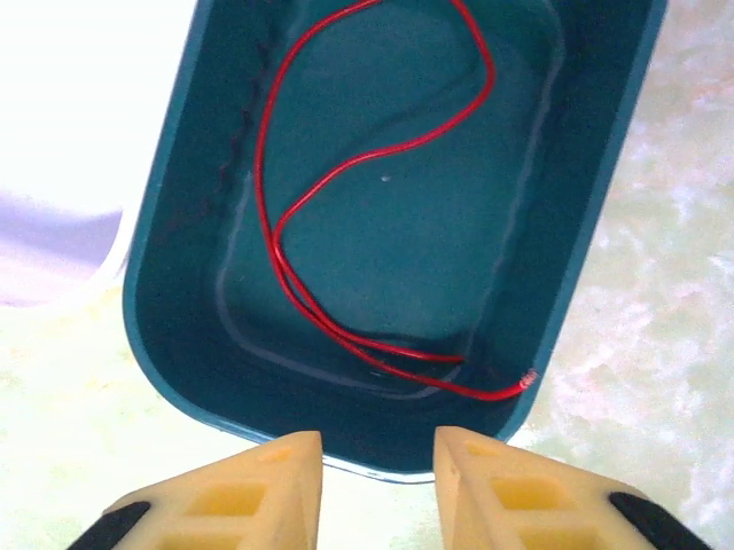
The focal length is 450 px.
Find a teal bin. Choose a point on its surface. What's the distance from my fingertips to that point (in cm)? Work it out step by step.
Where the fingertips would meet: pixel (378, 450), depth ≈ 9.3 cm
Teal bin: pixel (595, 173), depth ≈ 16.2 cm
Ahead = object depth − fingertip depth = 16.2 − 9.3 = 6.9 cm
Right of the fingertips ≈ 8.1 cm
Down from the fingertips ≈ -7.4 cm
Straight-line distance = √(ahead² + right² + down²) = √(6.9² + 8.1² + (-7.4)²) = 13.0 cm
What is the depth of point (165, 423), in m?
0.244
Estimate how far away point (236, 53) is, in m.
0.192
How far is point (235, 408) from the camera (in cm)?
18.4
